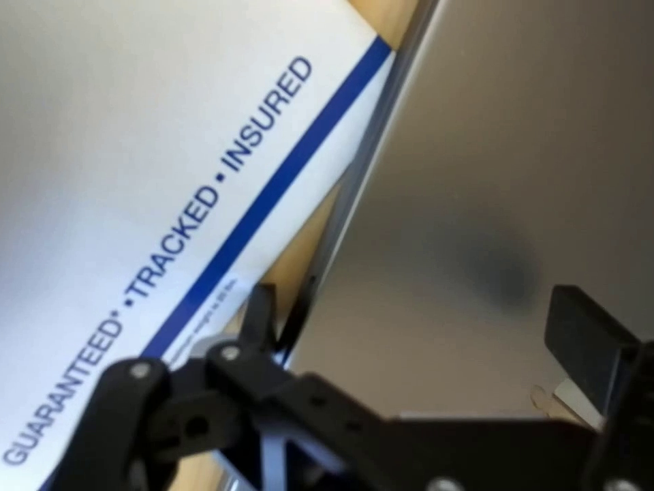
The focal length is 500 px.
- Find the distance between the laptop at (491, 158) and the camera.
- 15.8 cm
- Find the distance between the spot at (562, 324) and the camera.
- 15.5 cm
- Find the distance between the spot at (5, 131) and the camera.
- 11.6 cm
